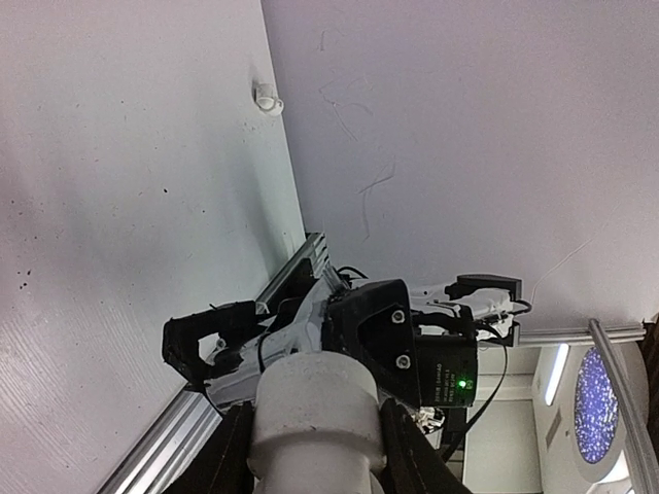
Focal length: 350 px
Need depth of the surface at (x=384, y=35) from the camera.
24.4 in.
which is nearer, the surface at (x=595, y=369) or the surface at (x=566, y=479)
The surface at (x=595, y=369).
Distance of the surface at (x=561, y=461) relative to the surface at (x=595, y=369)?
72.0 in.
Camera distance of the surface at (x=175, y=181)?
17.0 in.
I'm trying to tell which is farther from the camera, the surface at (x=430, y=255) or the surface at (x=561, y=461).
The surface at (x=561, y=461).
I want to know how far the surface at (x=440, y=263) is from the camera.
31.4 in.
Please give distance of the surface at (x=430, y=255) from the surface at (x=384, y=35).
19.8 in.
